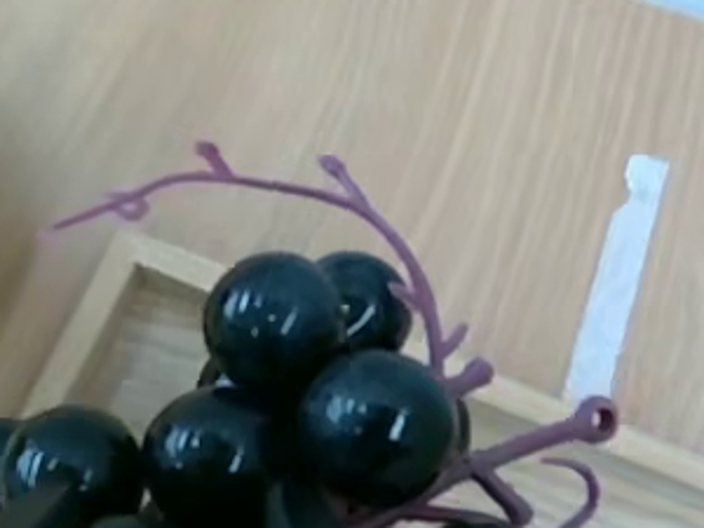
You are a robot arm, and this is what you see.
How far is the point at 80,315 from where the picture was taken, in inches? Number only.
8.8
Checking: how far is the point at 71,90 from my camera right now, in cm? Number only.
27.5
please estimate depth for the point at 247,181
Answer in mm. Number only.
266
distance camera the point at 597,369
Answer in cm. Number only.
25.4
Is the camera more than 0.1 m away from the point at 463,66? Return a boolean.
True
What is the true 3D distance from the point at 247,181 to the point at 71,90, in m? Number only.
0.064
